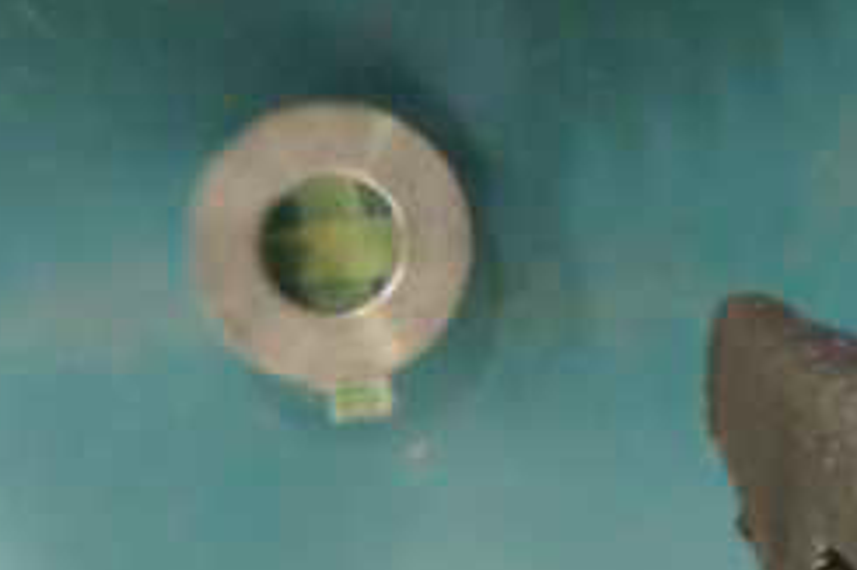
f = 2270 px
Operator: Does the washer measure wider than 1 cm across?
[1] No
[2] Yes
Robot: 2
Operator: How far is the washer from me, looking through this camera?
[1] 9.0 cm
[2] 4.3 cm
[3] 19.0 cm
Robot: 3
